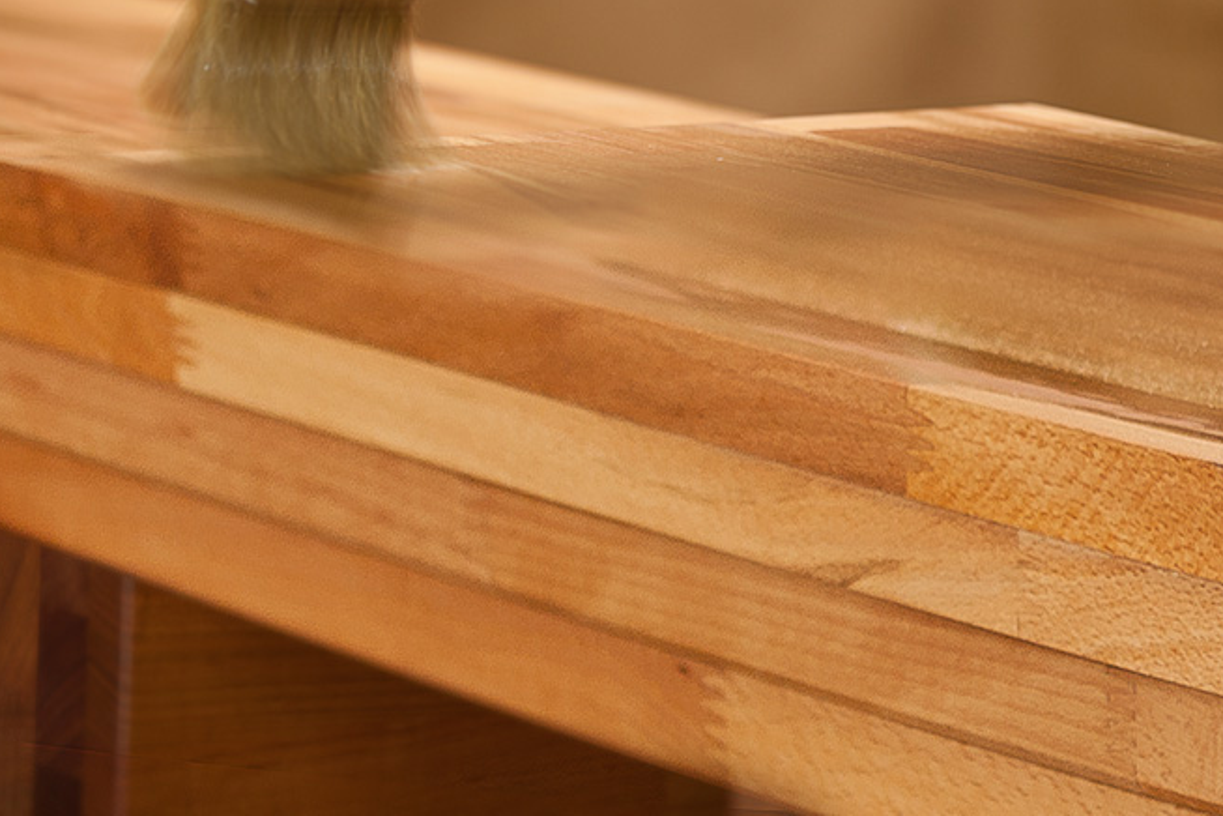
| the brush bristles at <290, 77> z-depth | 102 centimetres. |
